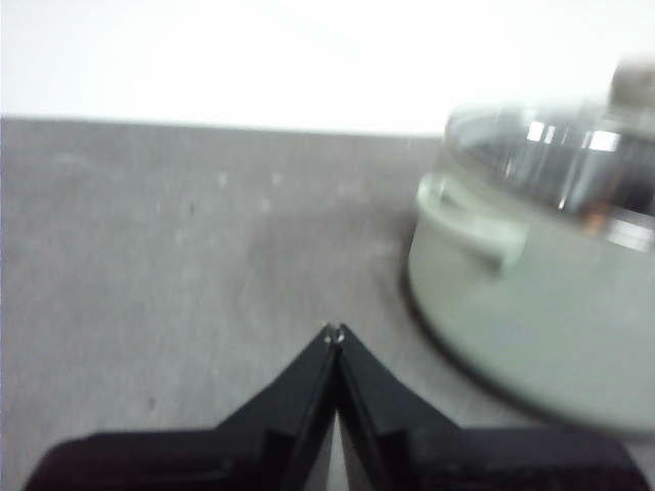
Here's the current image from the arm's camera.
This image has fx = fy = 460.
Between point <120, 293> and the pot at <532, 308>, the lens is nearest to the pot at <532, 308>.
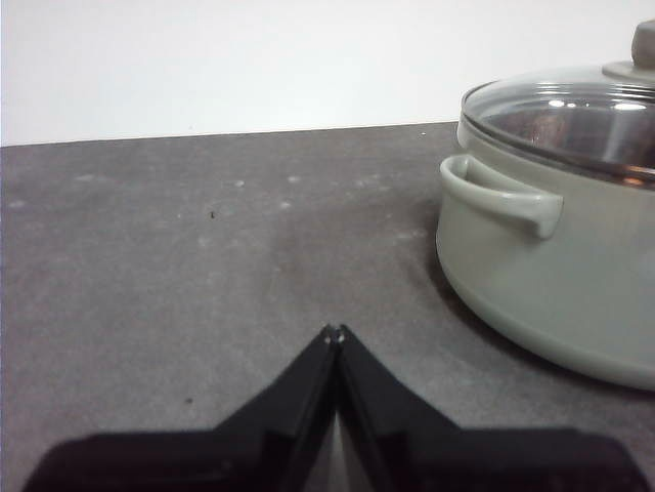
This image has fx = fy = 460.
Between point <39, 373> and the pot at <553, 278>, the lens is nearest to the pot at <553, 278>.
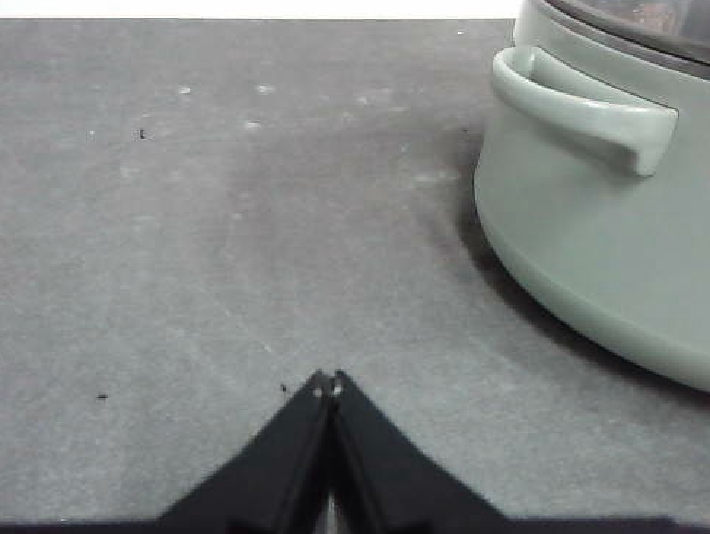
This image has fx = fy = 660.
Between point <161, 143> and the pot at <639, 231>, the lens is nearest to the pot at <639, 231>.
